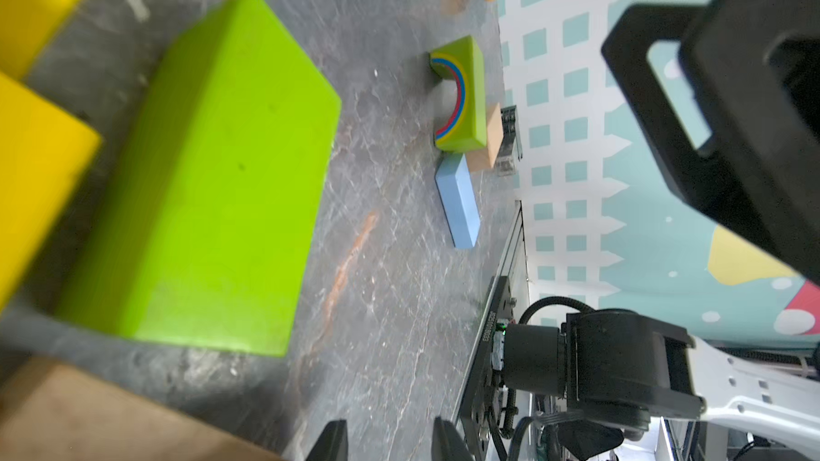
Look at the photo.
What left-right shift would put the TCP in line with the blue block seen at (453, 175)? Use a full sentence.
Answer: Seen from the wrist camera, the blue block seen at (453, 175) is offset from the fingertips by 0.04 metres right.
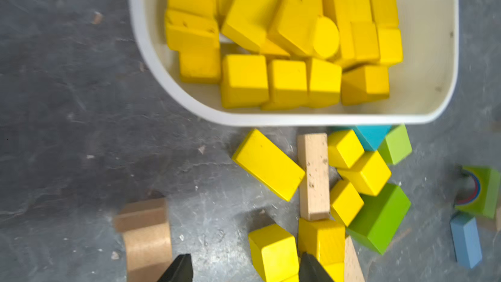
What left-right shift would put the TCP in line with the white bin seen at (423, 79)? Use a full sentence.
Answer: Seen from the wrist camera, the white bin seen at (423, 79) is offset from the fingertips by 0.16 metres right.
